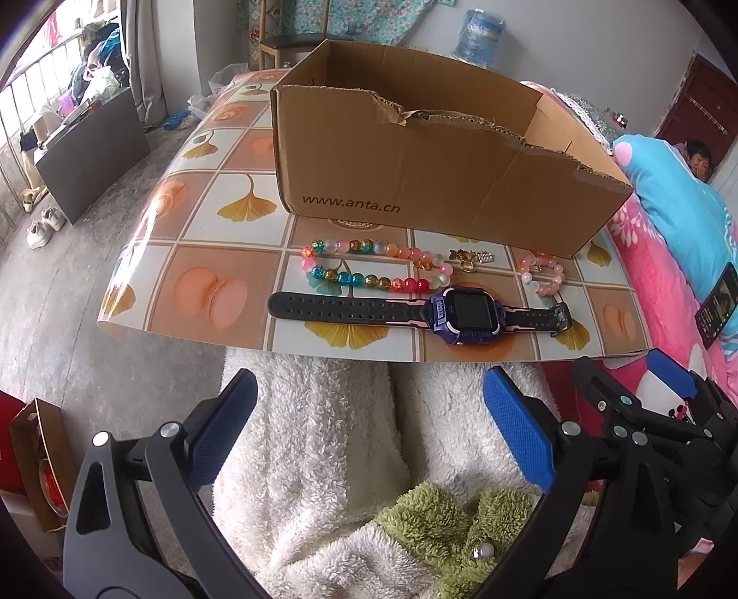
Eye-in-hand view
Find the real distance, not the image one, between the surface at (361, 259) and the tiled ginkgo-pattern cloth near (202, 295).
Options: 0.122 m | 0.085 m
0.122 m
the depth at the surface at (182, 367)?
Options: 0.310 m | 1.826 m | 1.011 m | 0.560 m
0.560 m
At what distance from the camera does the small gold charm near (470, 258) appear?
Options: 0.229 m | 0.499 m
0.229 m
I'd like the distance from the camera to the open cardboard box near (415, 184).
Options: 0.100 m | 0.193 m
0.193 m
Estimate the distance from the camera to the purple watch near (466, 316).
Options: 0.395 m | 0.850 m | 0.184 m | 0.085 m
0.184 m
